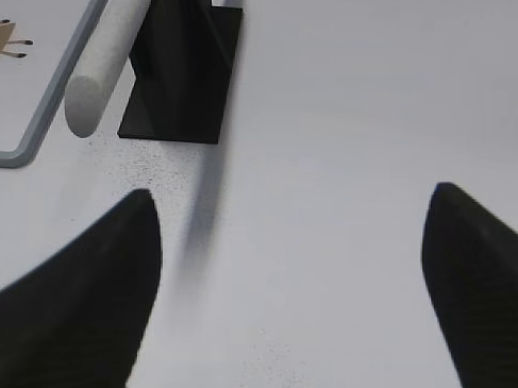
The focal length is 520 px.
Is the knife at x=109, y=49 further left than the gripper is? yes
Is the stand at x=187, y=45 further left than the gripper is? yes
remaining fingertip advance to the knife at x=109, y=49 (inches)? 6.2 in from the fingertips.
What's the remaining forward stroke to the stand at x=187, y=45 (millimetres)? 290 mm more.
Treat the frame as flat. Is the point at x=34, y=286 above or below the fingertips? The point at x=34, y=286 appears below the fingertips in the frame.
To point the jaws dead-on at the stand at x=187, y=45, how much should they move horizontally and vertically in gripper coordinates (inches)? It's 3.1 in left and 1.5 in down in the gripper's frame.
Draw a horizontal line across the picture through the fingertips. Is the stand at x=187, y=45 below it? No.
